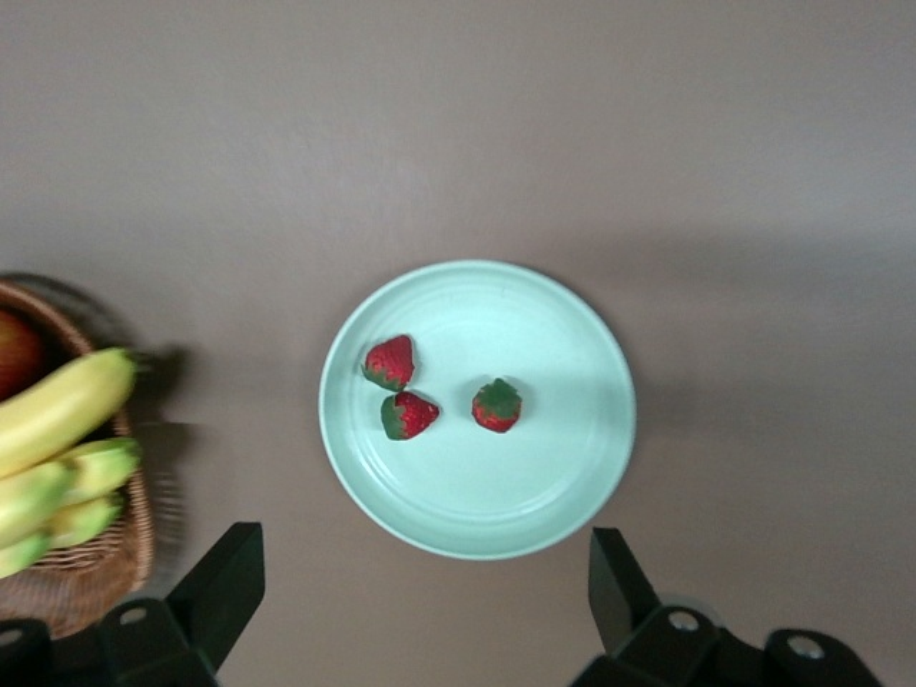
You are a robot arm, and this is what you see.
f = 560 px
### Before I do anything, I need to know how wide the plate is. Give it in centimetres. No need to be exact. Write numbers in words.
Twenty centimetres

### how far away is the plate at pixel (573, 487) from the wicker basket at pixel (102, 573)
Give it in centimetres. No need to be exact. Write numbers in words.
Thirty-seven centimetres

